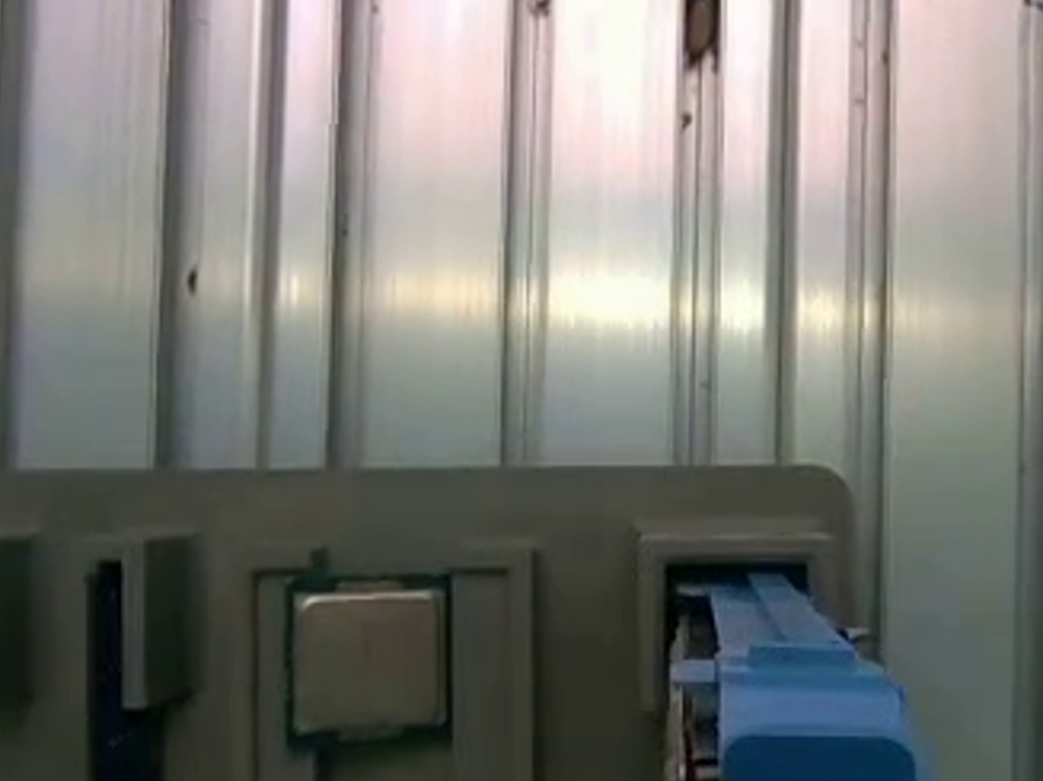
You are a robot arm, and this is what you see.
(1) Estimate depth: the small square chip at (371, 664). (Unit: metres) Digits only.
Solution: 0.273
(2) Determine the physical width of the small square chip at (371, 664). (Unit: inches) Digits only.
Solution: 1.3
